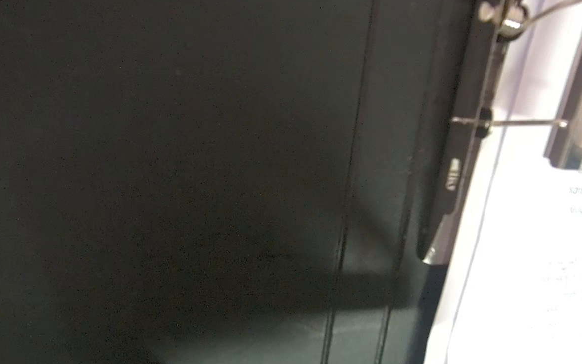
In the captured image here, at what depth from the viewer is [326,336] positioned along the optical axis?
97mm

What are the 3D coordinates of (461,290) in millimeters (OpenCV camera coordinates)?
(57, 34, 103)

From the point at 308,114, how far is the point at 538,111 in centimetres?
6.7

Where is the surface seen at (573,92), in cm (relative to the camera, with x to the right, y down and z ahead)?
(6.6, -1.9, 7.1)

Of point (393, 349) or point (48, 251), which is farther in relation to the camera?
point (393, 349)

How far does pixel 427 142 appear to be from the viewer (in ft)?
0.29

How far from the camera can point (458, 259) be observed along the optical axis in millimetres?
99

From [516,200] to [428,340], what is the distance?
52mm

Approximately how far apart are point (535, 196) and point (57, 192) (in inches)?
5.03

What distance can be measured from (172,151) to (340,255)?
49mm

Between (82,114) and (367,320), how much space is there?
8.6 centimetres

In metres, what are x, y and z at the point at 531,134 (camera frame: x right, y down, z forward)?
(0.072, -0.013, 0.092)

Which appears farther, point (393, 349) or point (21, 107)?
point (393, 349)

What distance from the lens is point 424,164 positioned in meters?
0.09

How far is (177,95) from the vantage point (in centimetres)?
7.3

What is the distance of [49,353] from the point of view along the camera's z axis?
8.2 centimetres

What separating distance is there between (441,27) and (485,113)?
24 mm

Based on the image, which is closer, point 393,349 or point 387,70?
point 387,70

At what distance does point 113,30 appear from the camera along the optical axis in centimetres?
6.8

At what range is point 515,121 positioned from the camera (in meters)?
0.09

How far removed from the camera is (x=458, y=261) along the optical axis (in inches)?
3.93
